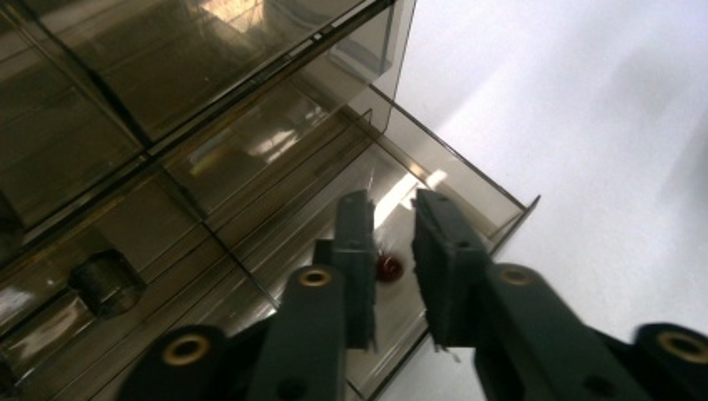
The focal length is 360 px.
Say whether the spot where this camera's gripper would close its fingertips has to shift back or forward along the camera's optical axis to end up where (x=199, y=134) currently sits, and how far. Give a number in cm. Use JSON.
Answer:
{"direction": "back", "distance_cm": 4.0}

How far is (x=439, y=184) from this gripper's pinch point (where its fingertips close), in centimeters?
4.1

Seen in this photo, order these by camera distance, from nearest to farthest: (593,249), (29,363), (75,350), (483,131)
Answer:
(29,363), (75,350), (593,249), (483,131)

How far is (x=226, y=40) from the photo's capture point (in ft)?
0.220

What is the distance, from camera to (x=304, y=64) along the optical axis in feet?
0.285

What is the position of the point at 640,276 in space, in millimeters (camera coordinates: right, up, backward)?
(110, -29, -138)

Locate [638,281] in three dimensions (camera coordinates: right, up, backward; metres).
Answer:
(0.108, -0.031, -0.137)

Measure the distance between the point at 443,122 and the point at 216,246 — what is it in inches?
4.29

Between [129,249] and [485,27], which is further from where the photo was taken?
[485,27]

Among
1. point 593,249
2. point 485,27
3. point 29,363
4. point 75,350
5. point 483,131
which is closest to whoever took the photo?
point 29,363

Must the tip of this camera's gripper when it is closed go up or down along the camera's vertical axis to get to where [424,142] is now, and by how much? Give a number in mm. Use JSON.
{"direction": "up", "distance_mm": 28}

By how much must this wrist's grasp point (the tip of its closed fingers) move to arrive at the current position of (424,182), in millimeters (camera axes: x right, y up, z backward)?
(19, 15, -32)

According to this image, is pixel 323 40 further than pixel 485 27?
No

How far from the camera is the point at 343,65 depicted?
0.100m

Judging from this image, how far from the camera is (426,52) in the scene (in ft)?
0.601

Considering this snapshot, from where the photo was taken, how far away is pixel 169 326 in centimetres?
11.7

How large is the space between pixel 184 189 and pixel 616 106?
0.644 feet

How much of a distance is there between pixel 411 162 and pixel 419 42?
7.7cm

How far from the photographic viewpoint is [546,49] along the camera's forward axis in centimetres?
19.0

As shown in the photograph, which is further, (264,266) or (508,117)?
(508,117)

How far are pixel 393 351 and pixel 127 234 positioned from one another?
3.39 inches

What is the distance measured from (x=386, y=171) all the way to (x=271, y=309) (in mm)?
69

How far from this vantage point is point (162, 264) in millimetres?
109

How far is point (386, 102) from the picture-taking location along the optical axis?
5.03 inches

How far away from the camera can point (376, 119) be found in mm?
142

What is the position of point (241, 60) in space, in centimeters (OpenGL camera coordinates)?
(-2.3, 2.8, -7.2)

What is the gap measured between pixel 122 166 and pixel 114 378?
0.266 ft
